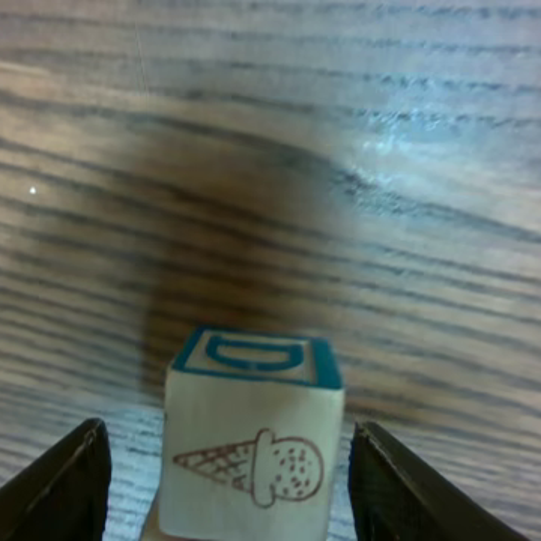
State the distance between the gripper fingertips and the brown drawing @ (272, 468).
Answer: 1.8 centimeters
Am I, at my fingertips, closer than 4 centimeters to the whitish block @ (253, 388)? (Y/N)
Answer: Y
